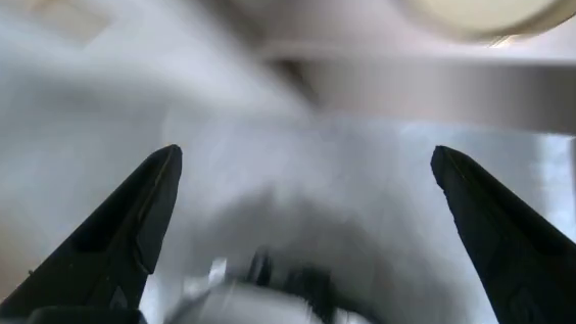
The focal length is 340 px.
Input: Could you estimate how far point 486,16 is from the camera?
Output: 27.8 cm
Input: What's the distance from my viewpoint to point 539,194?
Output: 58.7 cm
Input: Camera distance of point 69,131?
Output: 60.1 cm
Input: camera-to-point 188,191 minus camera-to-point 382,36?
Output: 52.6 cm
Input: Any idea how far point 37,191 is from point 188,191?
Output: 31.9 cm
